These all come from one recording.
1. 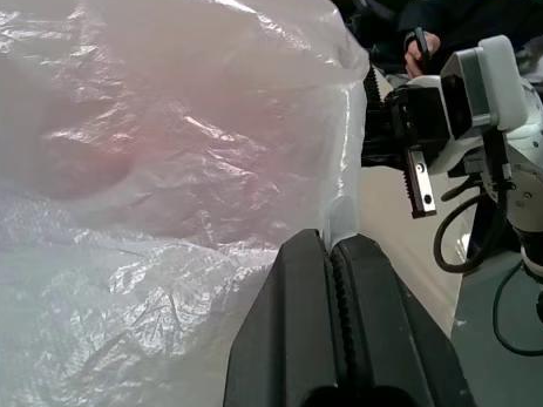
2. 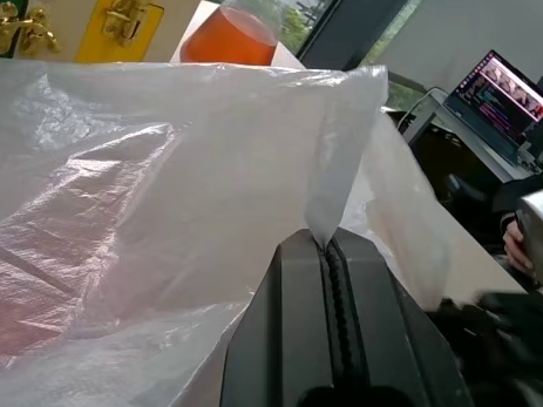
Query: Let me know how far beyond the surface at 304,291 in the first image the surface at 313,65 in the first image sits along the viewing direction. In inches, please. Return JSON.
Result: {"result_in": 2.5}
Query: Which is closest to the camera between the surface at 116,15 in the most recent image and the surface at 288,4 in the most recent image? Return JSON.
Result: {"result": "surface at 116,15 in the most recent image"}
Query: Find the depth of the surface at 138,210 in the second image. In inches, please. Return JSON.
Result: {"result_in": 5.5}
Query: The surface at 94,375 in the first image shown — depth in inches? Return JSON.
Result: {"result_in": 3.8}
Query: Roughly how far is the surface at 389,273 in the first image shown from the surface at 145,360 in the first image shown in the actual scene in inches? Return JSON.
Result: {"result_in": 2.3}
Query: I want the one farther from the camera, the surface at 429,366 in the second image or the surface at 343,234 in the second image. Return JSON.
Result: {"result": "surface at 343,234 in the second image"}
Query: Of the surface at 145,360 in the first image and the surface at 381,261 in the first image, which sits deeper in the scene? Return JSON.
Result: {"result": "surface at 145,360 in the first image"}
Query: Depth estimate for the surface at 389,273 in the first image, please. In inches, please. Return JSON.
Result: {"result_in": 2.9}
